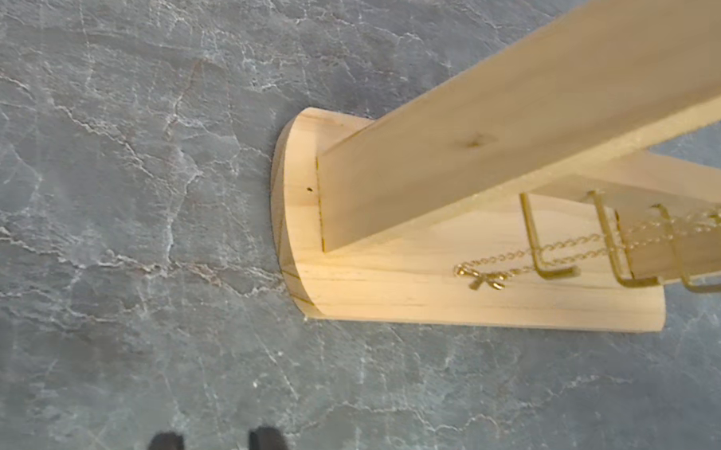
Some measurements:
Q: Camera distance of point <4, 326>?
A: Roughly 15.8cm.
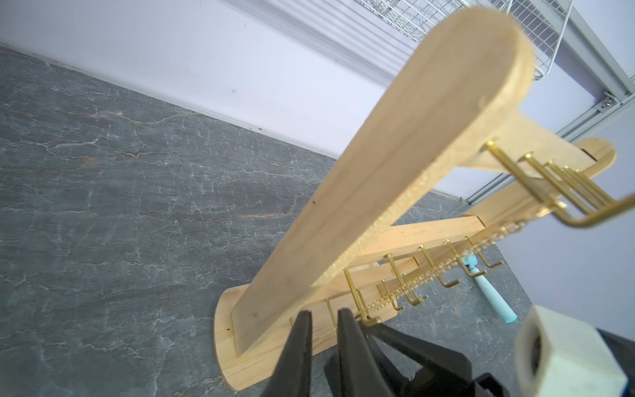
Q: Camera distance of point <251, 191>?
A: Roughly 35.3cm.
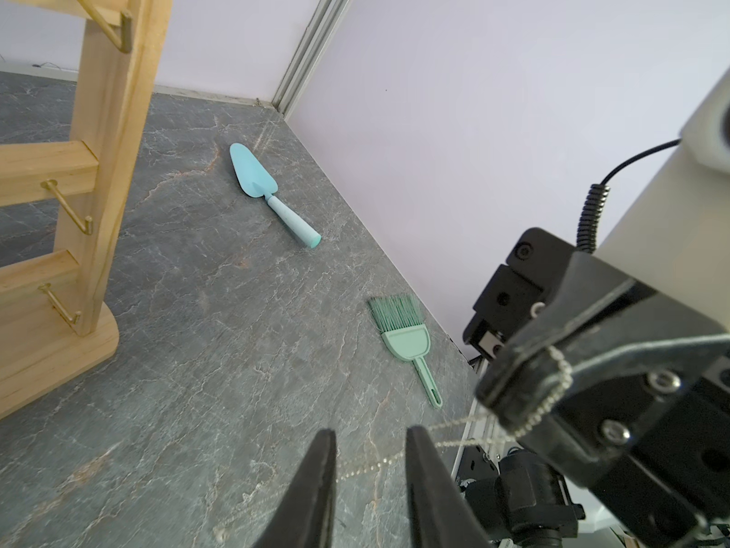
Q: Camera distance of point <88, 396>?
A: Roughly 25.0cm.
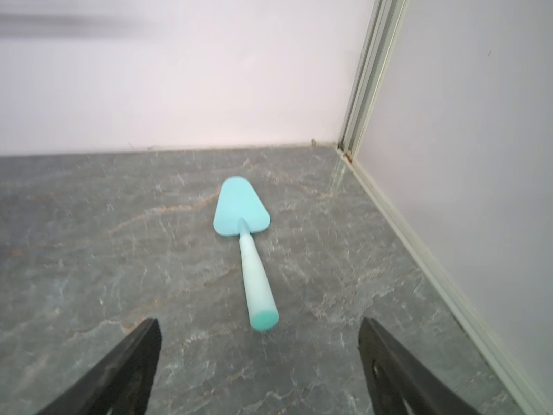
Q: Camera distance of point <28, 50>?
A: Roughly 31.0cm.
